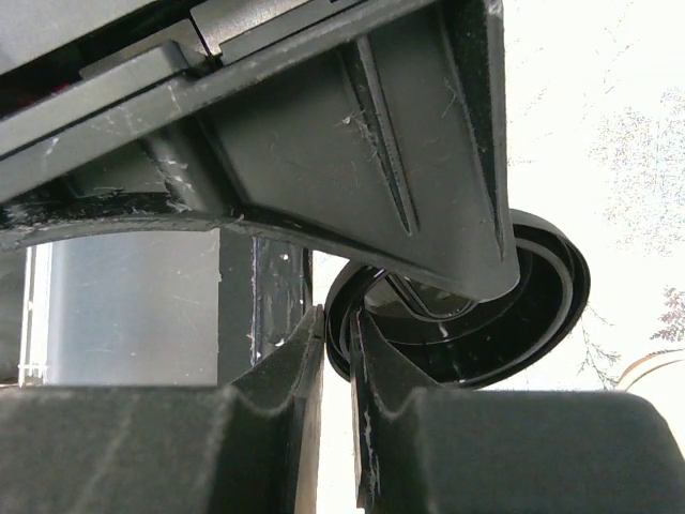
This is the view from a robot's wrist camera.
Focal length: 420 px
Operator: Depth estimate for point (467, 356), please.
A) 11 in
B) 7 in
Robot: B
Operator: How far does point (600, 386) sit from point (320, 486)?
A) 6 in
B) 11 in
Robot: B
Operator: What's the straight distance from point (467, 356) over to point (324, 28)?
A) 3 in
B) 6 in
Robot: B
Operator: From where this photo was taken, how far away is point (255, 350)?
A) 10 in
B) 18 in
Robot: B
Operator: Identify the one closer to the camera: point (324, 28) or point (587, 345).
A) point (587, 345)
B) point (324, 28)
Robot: B
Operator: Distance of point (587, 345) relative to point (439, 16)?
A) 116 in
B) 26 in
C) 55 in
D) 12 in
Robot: D
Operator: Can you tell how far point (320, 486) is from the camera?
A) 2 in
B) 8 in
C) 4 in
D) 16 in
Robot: D
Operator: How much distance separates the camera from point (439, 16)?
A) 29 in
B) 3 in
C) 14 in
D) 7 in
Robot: B
